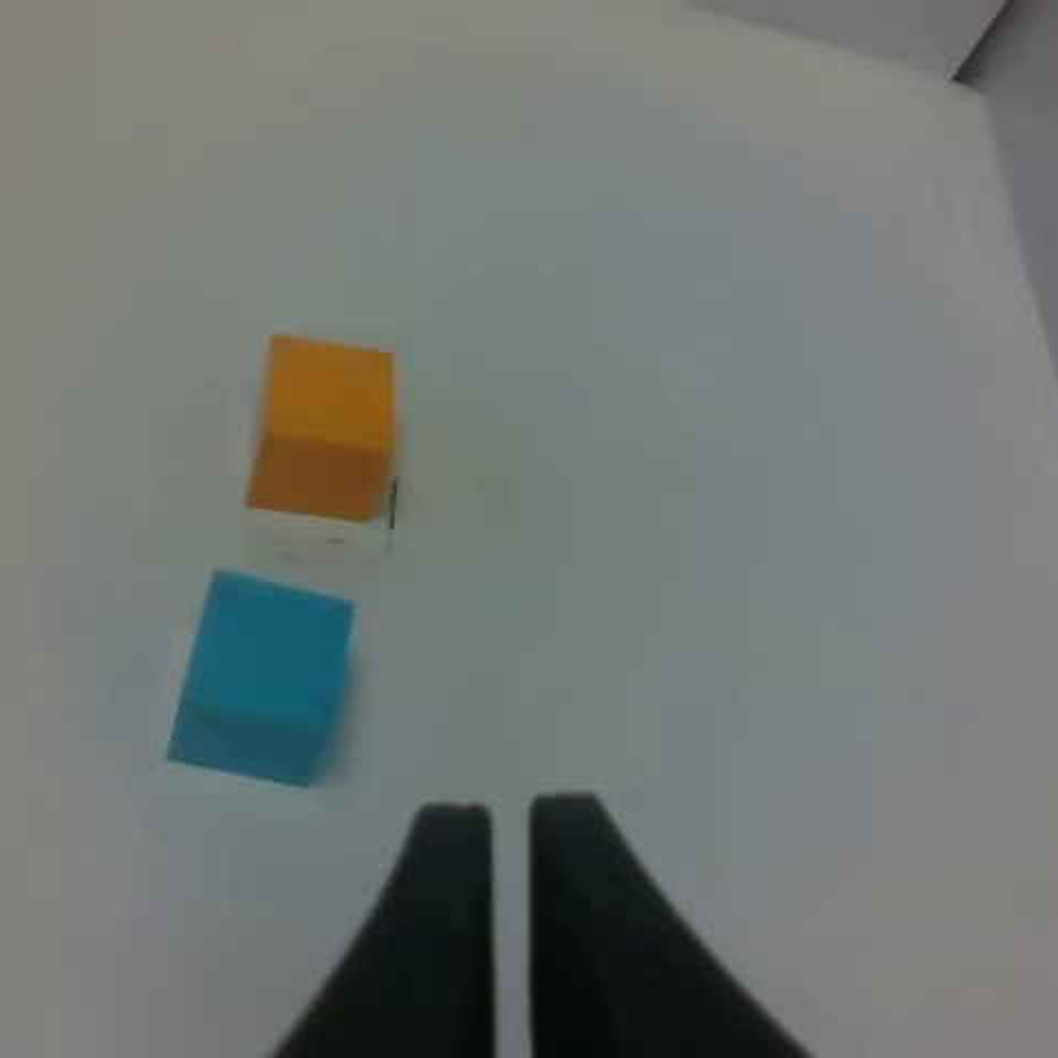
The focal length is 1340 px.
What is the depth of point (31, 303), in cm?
45.9
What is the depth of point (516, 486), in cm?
47.4
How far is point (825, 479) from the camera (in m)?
0.521
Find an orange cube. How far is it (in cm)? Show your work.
Pixel: (325, 419)
Edge pixels: (316, 516), (341, 343)
Size in the image = √((341 - 316)² + (516 - 343)²) = 175 px
Physical size ≈ 5.6 cm
Depth = focal length · physical size / size in the image = 1340 · 5.6 / 175 = 42.9 cm
